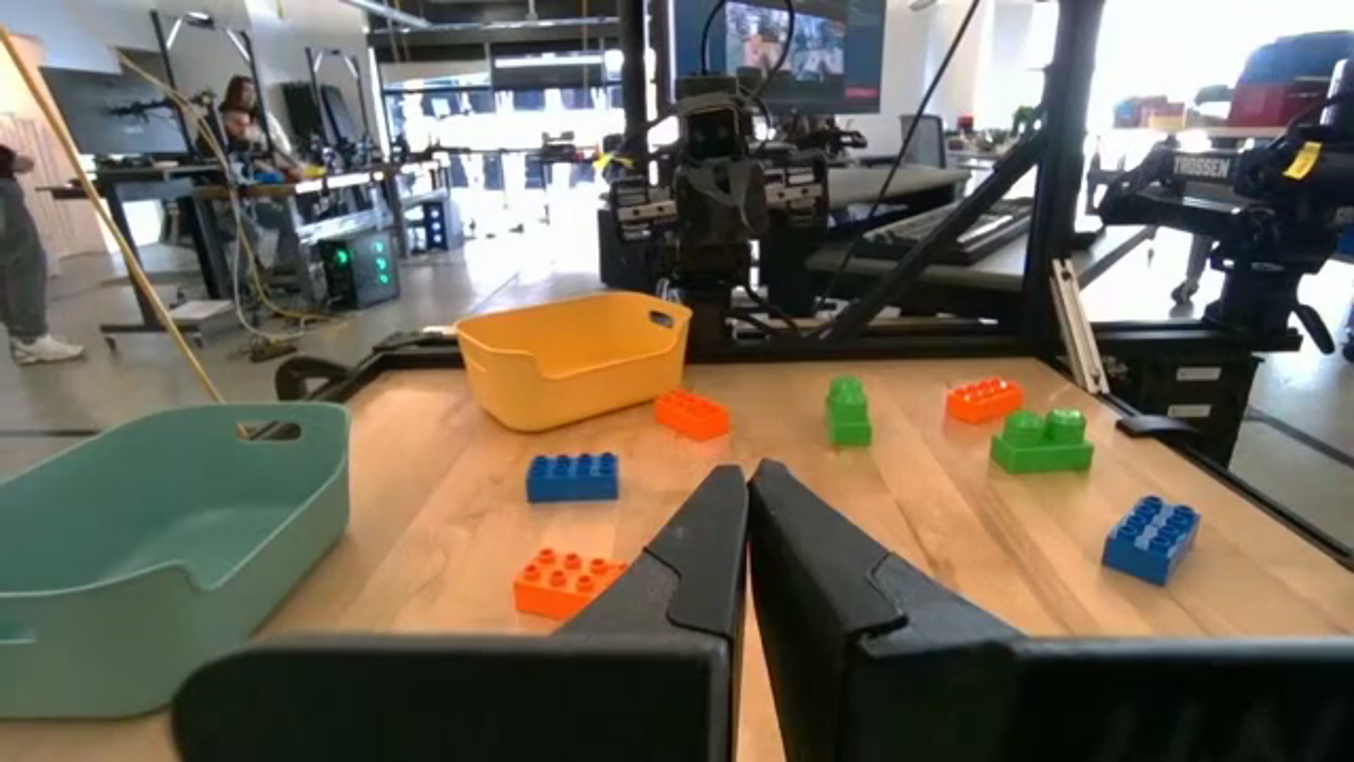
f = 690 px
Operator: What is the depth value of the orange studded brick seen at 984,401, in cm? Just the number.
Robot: 58.8
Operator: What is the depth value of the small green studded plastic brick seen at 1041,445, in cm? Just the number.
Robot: 50.0
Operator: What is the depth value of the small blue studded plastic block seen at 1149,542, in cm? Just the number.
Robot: 37.5
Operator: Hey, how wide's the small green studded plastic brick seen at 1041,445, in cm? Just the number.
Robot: 4.2
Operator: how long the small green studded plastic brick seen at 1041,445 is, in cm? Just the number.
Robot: 6.4
